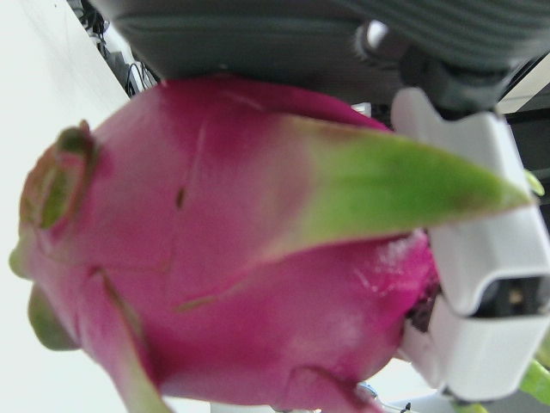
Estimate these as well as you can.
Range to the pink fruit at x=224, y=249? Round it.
Around 8 cm.

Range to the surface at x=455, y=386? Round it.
Around 8 cm.

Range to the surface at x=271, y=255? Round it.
Around 8 cm.

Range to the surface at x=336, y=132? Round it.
Around 8 cm.

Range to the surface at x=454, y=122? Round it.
Around 8 cm.

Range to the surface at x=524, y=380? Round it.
Around 21 cm.

